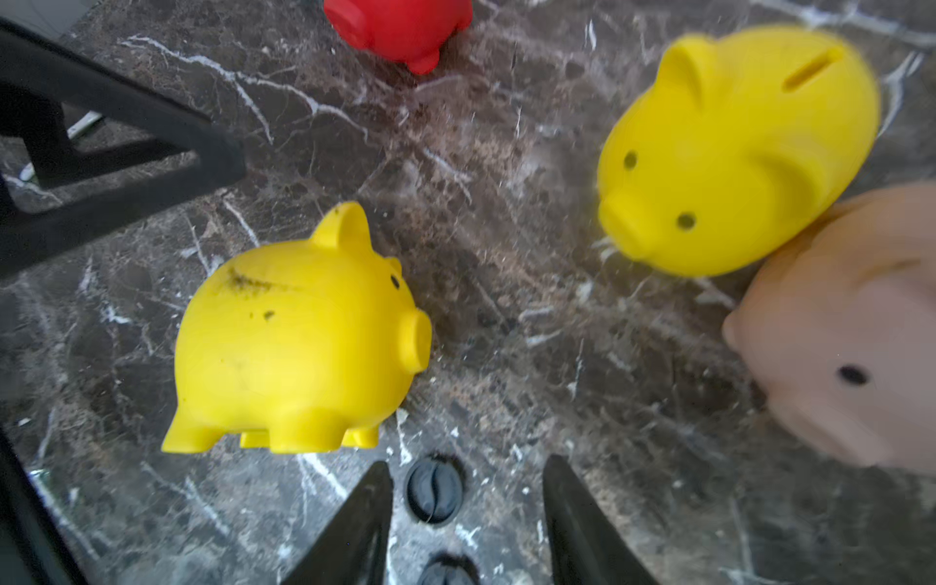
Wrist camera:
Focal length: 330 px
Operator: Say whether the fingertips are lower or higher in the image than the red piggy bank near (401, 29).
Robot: lower
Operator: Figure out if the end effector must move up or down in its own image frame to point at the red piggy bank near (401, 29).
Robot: up
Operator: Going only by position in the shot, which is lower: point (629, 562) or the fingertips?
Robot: point (629, 562)
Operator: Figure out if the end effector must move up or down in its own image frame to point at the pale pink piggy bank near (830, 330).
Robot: up
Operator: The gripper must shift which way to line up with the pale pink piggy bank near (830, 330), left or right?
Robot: right
